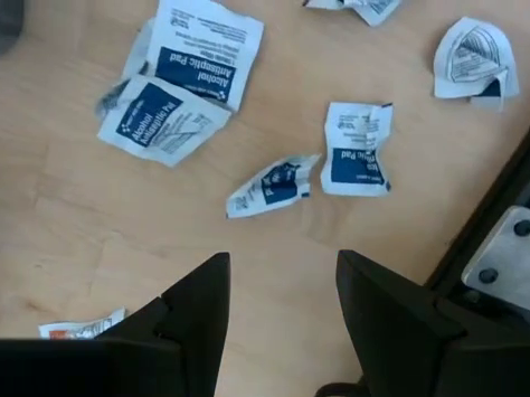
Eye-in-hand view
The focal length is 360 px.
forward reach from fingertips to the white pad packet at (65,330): 98mm
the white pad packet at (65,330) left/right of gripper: left
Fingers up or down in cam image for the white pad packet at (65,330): down
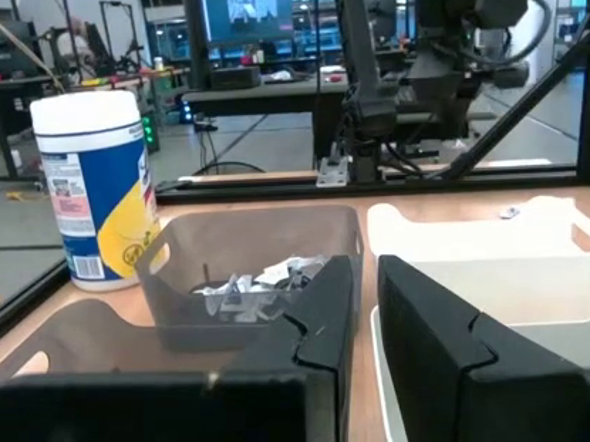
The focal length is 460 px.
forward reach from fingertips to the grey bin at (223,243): 335mm
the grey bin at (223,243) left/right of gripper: left
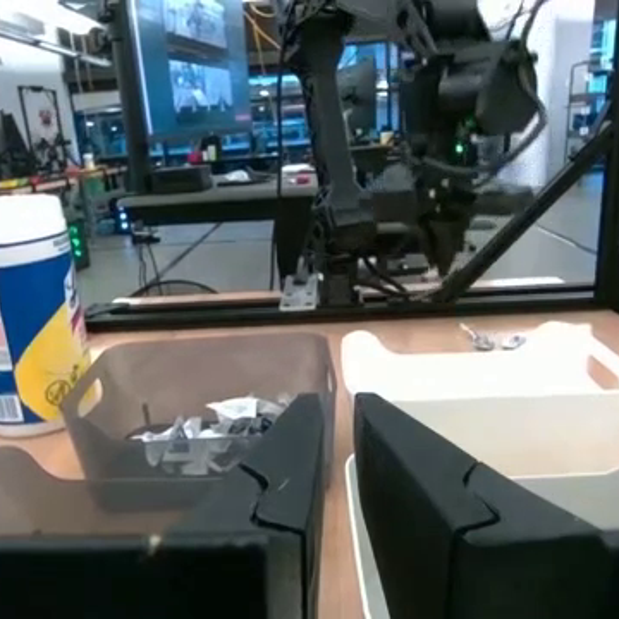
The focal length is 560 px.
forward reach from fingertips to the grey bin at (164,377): 343mm
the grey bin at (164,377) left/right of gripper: left
